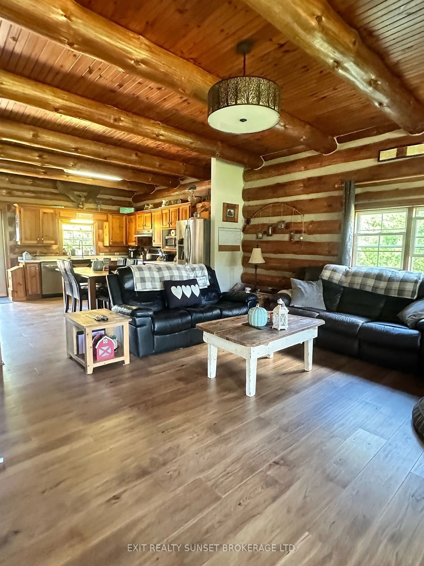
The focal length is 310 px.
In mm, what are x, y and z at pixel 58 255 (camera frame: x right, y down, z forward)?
(-3963, -703, 7938)

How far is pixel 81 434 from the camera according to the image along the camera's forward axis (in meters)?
2.13

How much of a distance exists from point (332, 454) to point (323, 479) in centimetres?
25

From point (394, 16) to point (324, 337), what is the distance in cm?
305

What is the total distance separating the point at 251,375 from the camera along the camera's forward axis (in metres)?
2.64

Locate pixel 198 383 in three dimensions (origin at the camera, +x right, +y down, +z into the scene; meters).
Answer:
(-0.12, 0.95, 2.92)

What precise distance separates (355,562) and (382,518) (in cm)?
32

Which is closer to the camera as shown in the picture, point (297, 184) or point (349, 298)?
point (349, 298)

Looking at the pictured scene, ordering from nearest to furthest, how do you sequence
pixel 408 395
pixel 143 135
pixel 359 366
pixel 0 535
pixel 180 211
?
pixel 0 535
pixel 408 395
pixel 359 366
pixel 143 135
pixel 180 211

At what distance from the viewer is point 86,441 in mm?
2049

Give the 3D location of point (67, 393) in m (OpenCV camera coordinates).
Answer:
(-1.26, 0.97, 2.69)

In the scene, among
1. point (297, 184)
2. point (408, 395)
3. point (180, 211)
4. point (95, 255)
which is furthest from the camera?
point (95, 255)

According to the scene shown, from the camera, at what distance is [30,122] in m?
4.37

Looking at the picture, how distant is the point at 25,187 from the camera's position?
293 inches

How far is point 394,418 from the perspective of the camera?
2373mm

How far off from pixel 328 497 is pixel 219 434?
2.52ft

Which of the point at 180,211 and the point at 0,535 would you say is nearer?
the point at 0,535

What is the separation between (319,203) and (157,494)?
4.53 metres

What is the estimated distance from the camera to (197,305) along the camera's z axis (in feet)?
14.0

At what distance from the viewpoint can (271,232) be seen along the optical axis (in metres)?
5.60

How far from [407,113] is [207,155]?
2788 millimetres

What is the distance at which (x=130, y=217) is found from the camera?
896 centimetres

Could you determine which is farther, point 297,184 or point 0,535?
point 297,184
